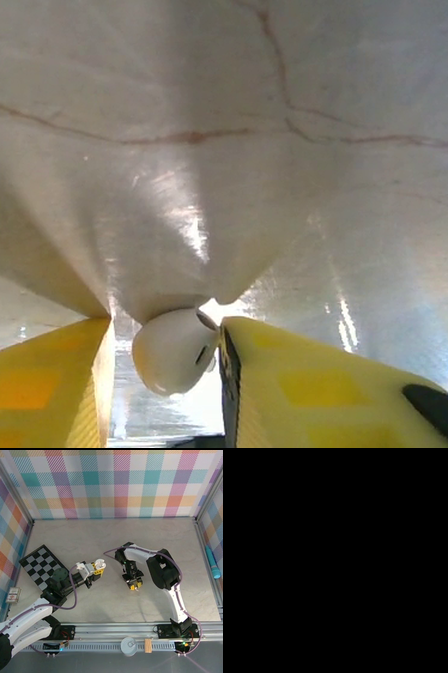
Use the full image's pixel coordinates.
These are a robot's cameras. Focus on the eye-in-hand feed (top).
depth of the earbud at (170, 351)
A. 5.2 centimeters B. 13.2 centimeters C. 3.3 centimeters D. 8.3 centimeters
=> D. 8.3 centimeters
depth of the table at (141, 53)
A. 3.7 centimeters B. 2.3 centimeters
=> A. 3.7 centimeters
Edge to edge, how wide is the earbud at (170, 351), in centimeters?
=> 1.7 centimeters
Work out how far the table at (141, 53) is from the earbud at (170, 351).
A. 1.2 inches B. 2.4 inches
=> B. 2.4 inches
